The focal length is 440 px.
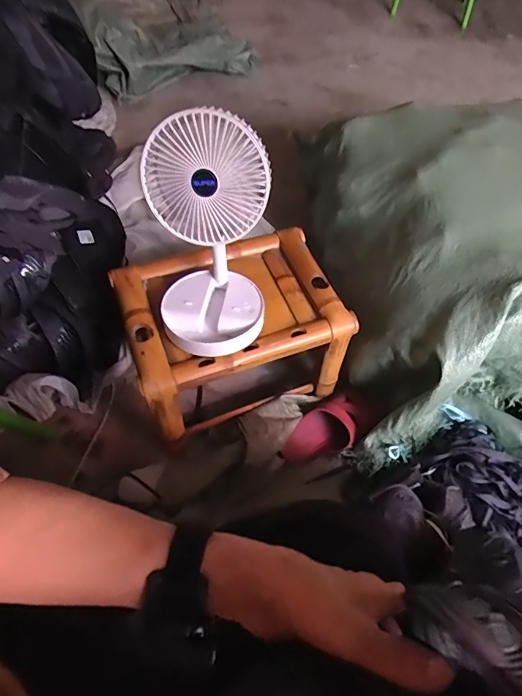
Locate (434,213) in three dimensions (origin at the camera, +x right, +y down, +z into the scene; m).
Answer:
(0.304, -0.235, 0.763)

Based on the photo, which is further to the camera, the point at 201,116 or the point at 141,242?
the point at 141,242

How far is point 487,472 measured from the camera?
2.297 ft

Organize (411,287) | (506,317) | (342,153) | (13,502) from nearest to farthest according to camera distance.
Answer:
(13,502), (506,317), (411,287), (342,153)

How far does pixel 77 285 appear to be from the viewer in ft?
2.70

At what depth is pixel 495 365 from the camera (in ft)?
2.41

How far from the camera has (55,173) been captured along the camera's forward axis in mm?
806

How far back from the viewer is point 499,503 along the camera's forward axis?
0.68 m

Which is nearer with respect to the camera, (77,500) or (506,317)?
(77,500)

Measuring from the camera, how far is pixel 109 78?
1664 mm

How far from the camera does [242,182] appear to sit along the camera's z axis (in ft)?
1.78

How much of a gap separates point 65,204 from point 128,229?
0.32 meters

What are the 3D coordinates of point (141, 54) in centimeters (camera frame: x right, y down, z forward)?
(-43.5, -106.9, 159.1)

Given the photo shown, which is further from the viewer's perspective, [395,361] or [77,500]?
[395,361]

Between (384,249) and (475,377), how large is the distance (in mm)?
294

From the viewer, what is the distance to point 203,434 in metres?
0.85

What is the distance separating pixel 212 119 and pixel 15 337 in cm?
55.5

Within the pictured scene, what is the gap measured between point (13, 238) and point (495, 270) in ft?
2.44

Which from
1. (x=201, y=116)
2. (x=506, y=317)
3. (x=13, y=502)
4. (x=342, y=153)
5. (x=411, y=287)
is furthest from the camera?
(x=342, y=153)

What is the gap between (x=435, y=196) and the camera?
77.6cm

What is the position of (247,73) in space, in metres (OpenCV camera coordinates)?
(-0.056, -1.160, 1.842)

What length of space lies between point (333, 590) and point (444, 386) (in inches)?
18.65

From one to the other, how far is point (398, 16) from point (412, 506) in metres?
2.69
